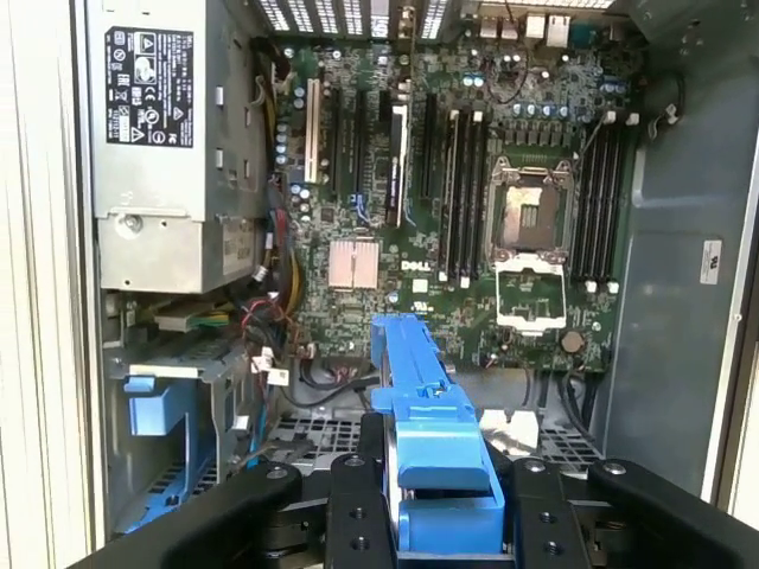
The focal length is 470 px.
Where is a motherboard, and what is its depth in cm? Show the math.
Location: (457, 174)
Opposite edges: (286, 187), (628, 201)
Size in pixels = sqrt((628 - 286)^2 + (201 - 187)^2) = 342 px
Physical size: about 31.5 cm
Depth = focal length * physical size / size in pixels = 470 * 31.5 / 342 = 43.3 cm
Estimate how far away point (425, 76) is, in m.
0.415
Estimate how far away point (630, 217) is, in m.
0.431
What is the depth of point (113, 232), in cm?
28.4
